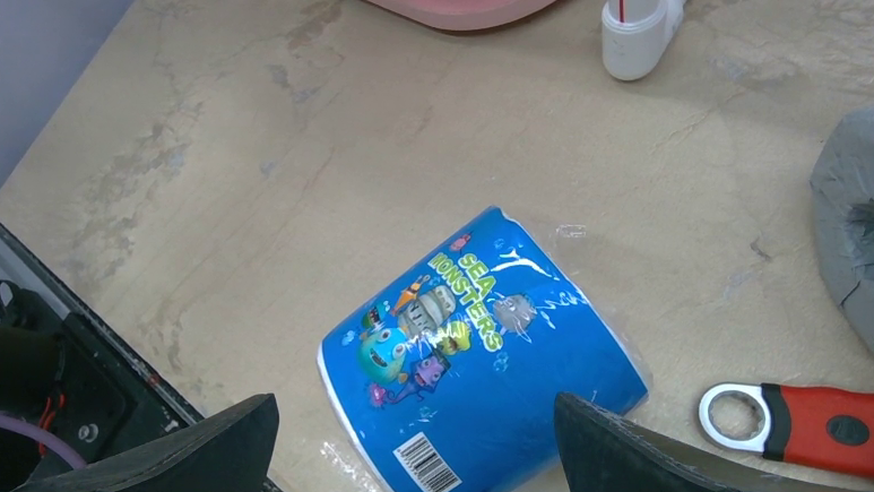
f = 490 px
From the viewpoint of someone looking out from the camera, is the grey-wrapped paper towel roll near (851, 170) on their right or left? -> right
Is it wrong to say the grey-wrapped paper towel roll near (851, 170) isn't to the right of the blue printed roll near (448, 362)? -> yes
